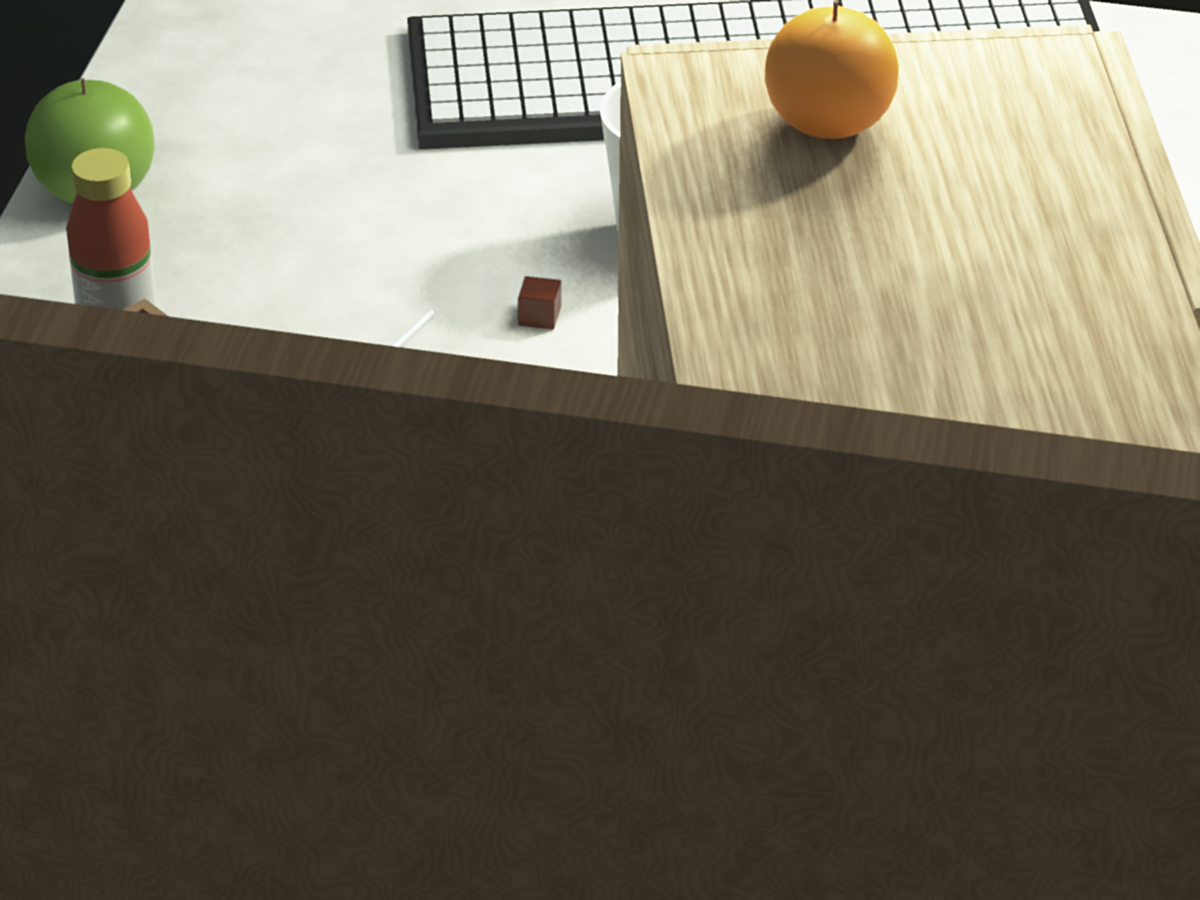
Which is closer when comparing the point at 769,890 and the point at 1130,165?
the point at 769,890

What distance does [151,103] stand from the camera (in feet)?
6.831

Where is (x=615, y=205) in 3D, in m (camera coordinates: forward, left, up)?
(1.943, -0.009, 0.141)

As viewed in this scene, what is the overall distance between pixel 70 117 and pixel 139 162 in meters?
0.048

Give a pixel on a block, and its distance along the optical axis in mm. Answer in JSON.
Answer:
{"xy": [539, 302], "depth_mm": 1901}

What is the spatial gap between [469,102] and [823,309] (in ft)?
2.030

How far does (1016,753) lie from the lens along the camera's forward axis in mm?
992

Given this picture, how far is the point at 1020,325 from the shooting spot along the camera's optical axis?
1.473 metres

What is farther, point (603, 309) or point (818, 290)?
point (603, 309)

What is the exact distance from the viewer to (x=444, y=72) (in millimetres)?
2080

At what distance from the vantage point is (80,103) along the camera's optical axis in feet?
6.432

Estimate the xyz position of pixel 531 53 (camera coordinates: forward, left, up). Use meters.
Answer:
(2.096, 0.042, 0.246)

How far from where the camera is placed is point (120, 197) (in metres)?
1.806

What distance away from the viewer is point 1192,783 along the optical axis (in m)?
0.985

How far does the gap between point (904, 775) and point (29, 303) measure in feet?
0.961

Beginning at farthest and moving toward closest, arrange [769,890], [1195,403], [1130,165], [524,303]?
[524,303], [1130,165], [1195,403], [769,890]

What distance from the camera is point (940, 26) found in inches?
83.65

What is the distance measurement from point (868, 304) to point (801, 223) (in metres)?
0.065
